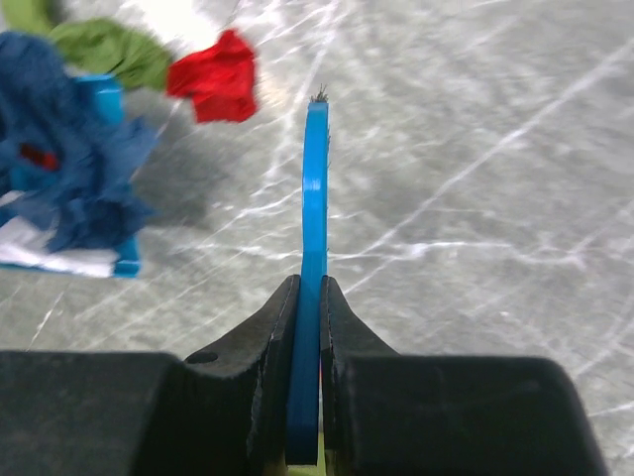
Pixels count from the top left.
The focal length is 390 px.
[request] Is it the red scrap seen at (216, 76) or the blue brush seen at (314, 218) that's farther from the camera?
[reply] red scrap
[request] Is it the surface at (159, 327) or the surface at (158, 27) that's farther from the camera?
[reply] surface at (159, 327)
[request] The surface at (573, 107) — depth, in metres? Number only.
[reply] 0.310
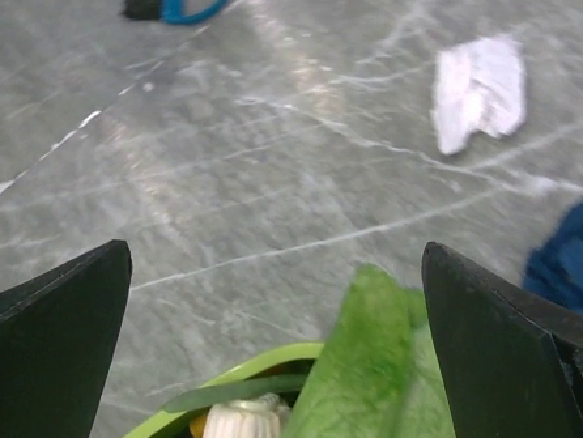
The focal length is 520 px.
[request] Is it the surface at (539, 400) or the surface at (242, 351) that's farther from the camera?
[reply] surface at (242, 351)
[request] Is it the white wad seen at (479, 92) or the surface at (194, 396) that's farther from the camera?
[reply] white wad seen at (479, 92)
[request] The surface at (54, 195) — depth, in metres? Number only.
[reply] 0.384
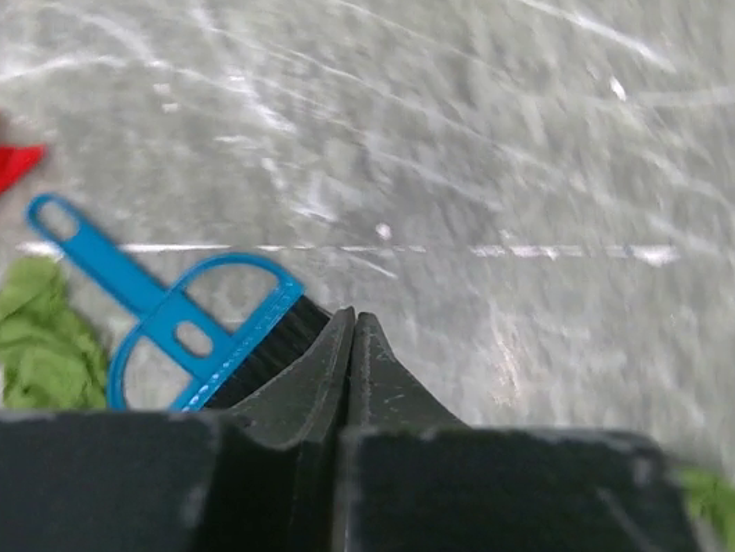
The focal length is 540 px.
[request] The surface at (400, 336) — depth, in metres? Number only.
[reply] 0.268
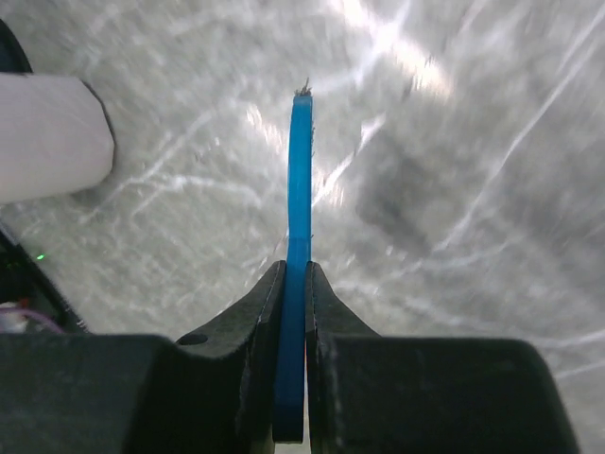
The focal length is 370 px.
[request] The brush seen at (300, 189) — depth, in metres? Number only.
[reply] 0.143
